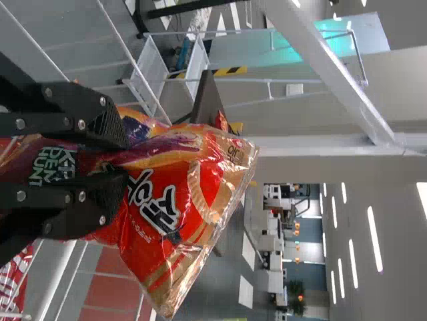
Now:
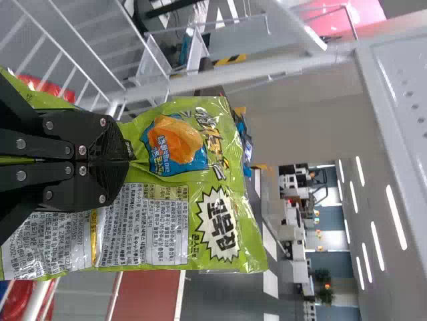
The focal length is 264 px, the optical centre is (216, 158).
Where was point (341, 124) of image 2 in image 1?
hidden
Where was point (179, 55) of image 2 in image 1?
[177, 58]
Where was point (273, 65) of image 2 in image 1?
[324, 148]
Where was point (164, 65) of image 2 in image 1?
[161, 67]
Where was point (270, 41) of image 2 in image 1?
[272, 57]
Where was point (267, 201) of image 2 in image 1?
[250, 211]
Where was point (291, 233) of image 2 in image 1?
[270, 243]
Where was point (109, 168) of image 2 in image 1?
moved
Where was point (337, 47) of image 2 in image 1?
[407, 139]
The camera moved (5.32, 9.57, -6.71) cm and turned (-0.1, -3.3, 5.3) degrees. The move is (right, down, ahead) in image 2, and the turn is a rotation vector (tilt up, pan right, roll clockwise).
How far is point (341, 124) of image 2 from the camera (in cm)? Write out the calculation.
Same point in image 1: hidden, so can't triangulate
Depth ≈ 179.6 cm
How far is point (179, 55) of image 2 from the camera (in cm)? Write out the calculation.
Same point in image 1: (177, 58)
Lens distortion: small
With the camera's turn undone = (177, 58) rotated by (0.1, 3.3, -5.3) degrees = (183, 62)
Parallax in y = 62 − 55 = 7 px, too small to triangulate
Depth ≈ 275.9 cm
